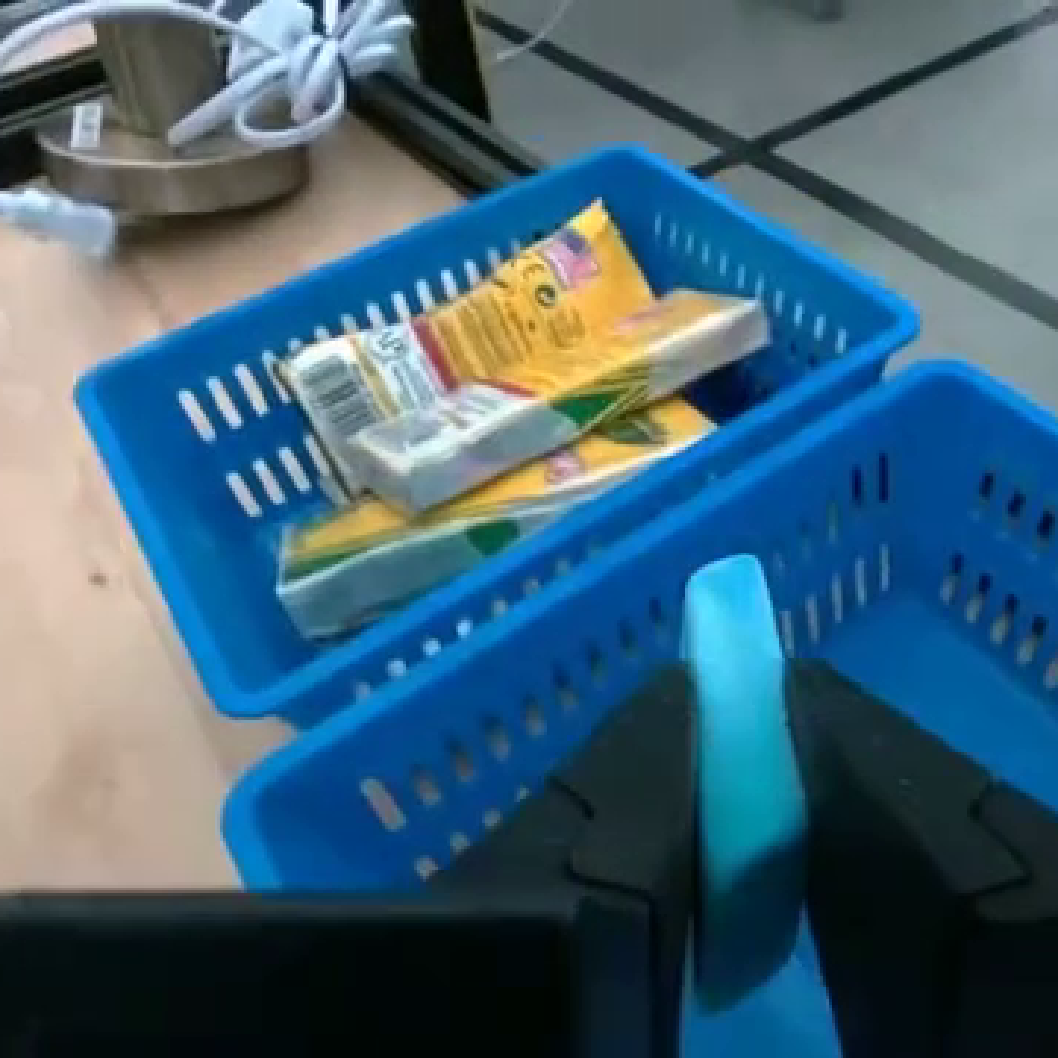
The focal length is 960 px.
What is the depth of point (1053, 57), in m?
2.23
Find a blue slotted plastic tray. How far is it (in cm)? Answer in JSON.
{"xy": [210, 483], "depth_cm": 23.0}
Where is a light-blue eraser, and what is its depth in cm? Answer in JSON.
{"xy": [750, 803], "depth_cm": 8.6}
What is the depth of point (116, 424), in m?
0.20
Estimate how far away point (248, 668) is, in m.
0.16
